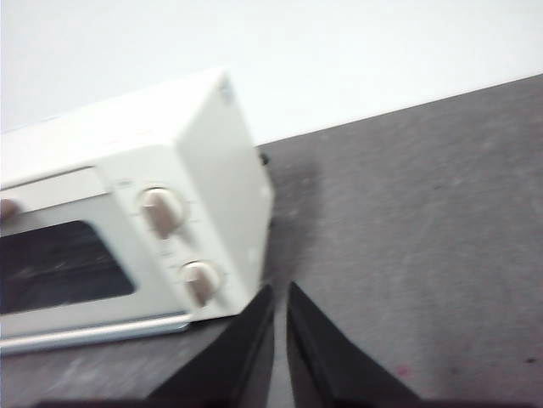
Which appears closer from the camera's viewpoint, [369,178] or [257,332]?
[257,332]

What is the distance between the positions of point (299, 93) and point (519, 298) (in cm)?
50.4

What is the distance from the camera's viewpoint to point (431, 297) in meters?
0.342

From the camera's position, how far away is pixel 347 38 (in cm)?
64.7

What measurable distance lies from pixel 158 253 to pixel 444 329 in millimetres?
242

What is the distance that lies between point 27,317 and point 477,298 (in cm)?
42.6

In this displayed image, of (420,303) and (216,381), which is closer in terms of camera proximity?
(216,381)

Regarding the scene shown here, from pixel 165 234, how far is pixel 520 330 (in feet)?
0.914

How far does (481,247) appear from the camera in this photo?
37.2 cm

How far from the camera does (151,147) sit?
10.45 inches

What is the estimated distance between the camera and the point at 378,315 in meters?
0.341

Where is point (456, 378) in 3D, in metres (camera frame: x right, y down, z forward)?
(0.128, 0.127, 0.277)

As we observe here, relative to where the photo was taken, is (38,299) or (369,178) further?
(369,178)

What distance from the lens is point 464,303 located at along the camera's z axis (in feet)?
1.072

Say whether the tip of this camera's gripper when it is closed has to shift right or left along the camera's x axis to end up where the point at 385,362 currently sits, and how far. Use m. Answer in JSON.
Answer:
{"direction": "right", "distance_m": 0.083}

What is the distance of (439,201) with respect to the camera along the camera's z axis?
450 millimetres

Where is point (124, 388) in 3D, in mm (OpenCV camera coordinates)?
(-141, 171, 353)

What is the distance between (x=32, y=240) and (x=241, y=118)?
23.6cm

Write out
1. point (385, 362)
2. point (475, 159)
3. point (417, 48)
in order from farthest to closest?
point (417, 48) > point (475, 159) > point (385, 362)

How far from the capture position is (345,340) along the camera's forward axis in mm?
85

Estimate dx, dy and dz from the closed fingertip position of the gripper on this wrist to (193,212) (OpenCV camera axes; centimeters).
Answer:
(-6.6, -2.2, 16.9)

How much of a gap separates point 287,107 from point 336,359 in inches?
26.58

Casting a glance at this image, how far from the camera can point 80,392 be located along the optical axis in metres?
0.365

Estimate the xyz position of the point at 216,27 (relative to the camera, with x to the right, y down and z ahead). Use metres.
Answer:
(-0.103, -0.295, 0.647)

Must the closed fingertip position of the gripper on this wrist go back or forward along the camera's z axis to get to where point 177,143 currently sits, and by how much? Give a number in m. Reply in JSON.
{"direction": "forward", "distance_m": 0.144}

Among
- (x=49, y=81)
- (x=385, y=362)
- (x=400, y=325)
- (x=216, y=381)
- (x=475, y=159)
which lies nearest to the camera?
(x=216, y=381)

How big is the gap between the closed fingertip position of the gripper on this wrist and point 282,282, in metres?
0.294
